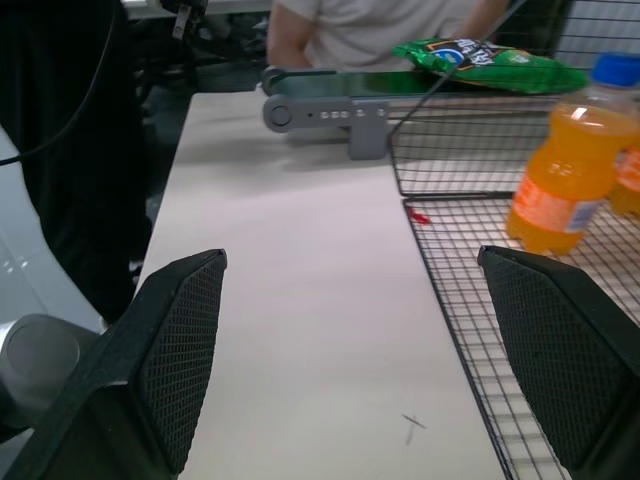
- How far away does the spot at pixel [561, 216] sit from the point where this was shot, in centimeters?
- The depth is 31.8 centimeters.
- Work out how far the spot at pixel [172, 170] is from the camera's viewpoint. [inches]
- It's 18.3 inches away.
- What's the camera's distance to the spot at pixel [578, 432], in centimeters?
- Somewhere near 6.6 centimeters.
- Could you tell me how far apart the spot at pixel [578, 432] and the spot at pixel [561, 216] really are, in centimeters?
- It's about 30.0 centimeters.
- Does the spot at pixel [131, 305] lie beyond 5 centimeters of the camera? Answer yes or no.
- Yes.
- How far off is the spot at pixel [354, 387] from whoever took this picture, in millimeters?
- The depth is 249 millimeters.
